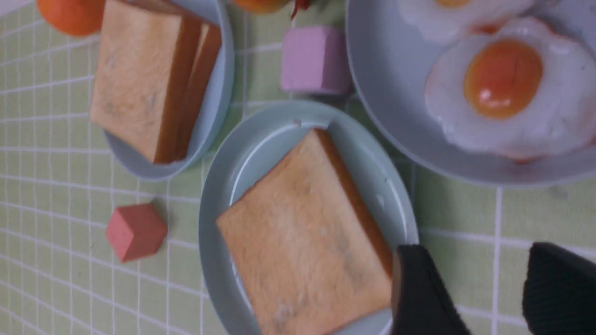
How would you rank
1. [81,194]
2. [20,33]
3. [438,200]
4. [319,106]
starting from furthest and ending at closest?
[20,33]
[81,194]
[319,106]
[438,200]

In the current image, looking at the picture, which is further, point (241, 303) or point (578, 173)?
point (241, 303)

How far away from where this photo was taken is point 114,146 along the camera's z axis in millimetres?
424

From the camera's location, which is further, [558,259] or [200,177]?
[200,177]

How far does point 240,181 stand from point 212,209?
0.034 m

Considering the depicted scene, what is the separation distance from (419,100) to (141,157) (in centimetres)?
28.4

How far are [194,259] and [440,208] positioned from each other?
0.232m

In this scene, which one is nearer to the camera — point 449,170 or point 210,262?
point 449,170

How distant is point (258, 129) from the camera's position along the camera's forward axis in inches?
12.59

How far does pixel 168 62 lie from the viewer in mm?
339

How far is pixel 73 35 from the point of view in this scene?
1.465ft

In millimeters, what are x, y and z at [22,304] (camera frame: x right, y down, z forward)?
(-416, 189, 617)

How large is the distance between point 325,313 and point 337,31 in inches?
7.04

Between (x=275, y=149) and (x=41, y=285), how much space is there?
0.453 metres

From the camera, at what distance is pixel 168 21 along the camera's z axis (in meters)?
0.339

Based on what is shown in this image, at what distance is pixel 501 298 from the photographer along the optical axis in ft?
0.756

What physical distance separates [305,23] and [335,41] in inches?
2.18

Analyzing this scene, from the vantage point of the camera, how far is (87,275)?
0.499 m

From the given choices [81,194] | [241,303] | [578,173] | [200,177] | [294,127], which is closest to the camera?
[578,173]

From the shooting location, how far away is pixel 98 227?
482mm

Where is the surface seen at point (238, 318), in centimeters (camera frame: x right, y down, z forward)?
(-5.4, 11.4, 33.5)

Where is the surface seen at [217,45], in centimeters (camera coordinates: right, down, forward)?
(-7.4, -10.7, 35.0)

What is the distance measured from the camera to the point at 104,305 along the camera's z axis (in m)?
0.479
